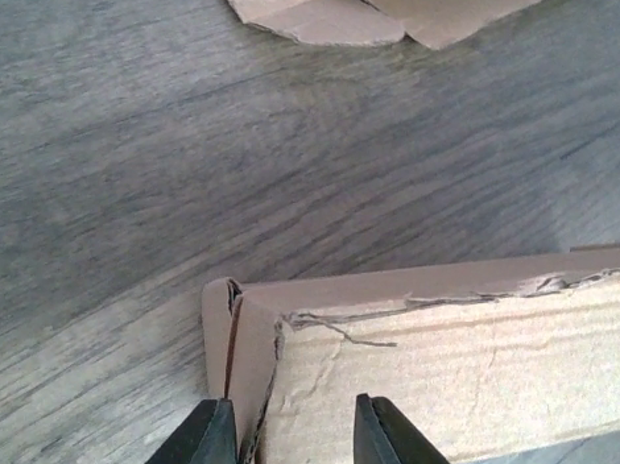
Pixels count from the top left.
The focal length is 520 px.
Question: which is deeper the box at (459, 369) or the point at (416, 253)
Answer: point at (416, 253)

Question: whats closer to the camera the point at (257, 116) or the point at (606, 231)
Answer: point at (257, 116)

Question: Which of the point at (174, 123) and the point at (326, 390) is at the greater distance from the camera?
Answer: point at (174, 123)

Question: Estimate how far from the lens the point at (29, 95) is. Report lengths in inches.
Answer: 8

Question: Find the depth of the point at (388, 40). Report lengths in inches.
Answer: 9

